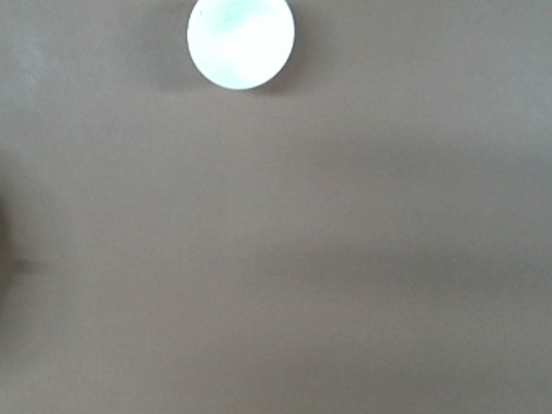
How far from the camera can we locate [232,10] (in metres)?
0.453

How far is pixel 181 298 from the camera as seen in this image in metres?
0.561

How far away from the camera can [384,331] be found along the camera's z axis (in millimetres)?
578

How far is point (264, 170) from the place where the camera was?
548 millimetres

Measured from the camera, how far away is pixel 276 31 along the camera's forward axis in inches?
17.81

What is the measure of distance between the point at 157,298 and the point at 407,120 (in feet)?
0.892

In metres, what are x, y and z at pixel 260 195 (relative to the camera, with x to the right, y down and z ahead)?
(-0.015, -0.010, 0.551)

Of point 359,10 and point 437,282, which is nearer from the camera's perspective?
point 359,10

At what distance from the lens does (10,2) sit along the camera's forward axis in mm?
512

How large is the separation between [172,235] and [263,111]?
0.137 m

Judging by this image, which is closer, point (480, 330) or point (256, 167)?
point (256, 167)

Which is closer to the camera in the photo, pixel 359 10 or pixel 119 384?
pixel 359 10

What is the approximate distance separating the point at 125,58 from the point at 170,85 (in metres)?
0.045

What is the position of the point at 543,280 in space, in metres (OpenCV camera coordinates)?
(0.240, 0.067, 0.579)

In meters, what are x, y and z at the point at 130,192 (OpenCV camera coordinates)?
(-0.130, -0.013, 0.544)

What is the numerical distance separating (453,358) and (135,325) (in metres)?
0.296

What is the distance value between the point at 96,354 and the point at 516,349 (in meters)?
0.388

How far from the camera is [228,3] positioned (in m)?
0.450

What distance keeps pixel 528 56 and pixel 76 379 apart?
1.629 feet

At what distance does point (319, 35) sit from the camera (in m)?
0.534

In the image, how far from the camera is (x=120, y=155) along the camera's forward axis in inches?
21.19
